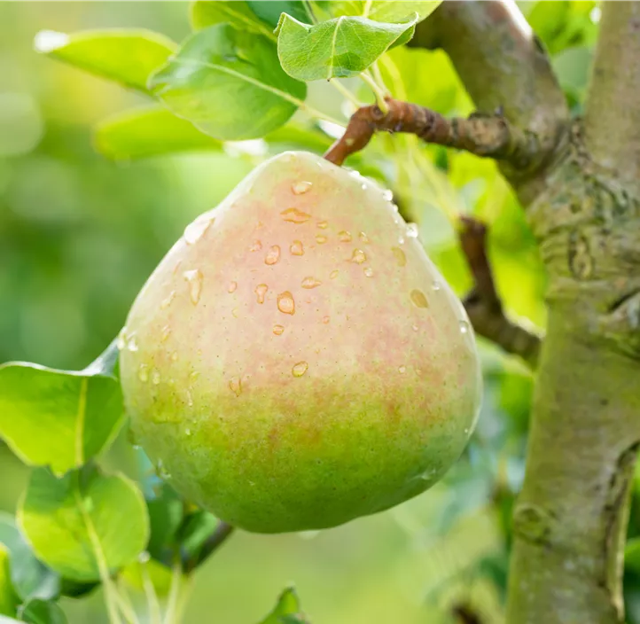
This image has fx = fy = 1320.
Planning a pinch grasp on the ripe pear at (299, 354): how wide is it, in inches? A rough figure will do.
3 in.
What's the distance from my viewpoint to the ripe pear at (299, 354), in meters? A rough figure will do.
0.29 m.
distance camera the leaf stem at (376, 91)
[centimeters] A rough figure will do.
31 cm.
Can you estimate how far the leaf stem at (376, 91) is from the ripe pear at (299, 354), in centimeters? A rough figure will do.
7 cm.
